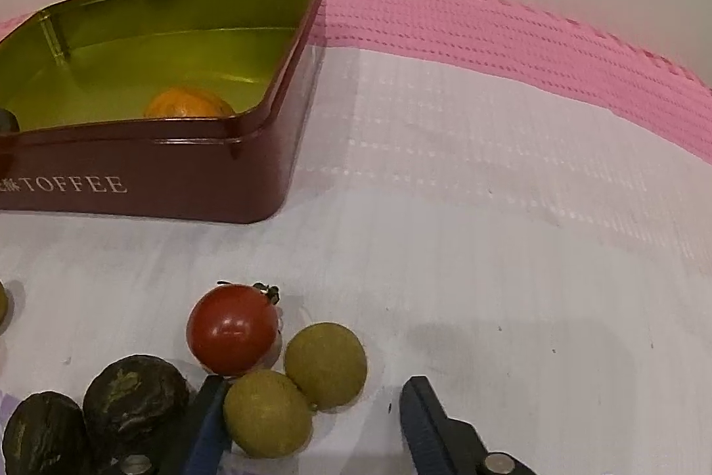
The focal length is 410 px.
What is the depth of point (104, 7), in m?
0.217
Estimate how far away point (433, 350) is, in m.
0.129
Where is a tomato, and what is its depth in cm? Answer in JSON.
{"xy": [232, 328], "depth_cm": 10.9}
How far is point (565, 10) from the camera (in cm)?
26.8
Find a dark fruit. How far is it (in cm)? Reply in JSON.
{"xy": [46, 449], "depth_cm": 8.7}
